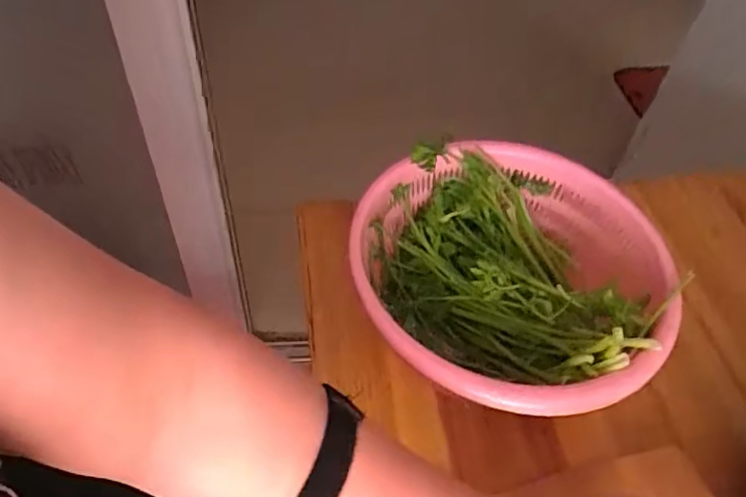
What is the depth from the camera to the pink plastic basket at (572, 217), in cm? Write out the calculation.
Opposite edges: (350, 273), (678, 275)
Actual span across the line of sight ≈ 27.6 cm
Span in the image = √((678 - 350)² + (275 - 273)²) = 328 px
Focal length ≈ 580 px
Distance from the camera = focal length × actual span / span in the image = 580 × 27.6 / 328 = 48.8 cm
